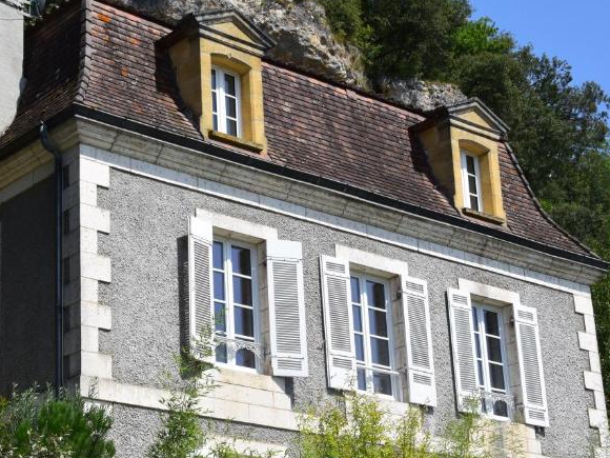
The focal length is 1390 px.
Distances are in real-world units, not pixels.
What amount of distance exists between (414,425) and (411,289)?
3.22 meters

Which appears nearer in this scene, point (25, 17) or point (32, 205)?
point (32, 205)

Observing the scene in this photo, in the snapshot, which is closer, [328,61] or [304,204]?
[304,204]

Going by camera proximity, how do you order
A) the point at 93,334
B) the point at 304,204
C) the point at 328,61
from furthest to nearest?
the point at 328,61 → the point at 304,204 → the point at 93,334

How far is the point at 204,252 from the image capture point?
1569cm

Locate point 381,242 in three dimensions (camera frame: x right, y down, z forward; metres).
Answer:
(0.97, 0.17, 17.78)

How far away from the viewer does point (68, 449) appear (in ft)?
39.0

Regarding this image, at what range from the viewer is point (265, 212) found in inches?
655

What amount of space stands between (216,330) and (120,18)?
4.21 meters

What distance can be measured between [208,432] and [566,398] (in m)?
6.21

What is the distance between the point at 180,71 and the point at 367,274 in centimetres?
348

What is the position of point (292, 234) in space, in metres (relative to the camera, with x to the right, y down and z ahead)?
(-0.15, 0.06, 16.80)

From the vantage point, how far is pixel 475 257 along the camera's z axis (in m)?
18.8

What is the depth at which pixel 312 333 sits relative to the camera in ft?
54.0

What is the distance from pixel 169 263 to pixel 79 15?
3516 millimetres

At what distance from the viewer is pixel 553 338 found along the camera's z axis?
1933 centimetres

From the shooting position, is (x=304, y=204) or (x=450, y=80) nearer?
(x=304, y=204)

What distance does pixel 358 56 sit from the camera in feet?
134

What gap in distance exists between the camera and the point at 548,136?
4335cm

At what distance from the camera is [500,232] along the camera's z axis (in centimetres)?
1913

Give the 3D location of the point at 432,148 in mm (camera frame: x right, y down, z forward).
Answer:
(1790, -1121, 19722)

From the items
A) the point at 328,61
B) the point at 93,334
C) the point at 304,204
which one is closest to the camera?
the point at 93,334

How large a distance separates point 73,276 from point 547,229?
8301 millimetres
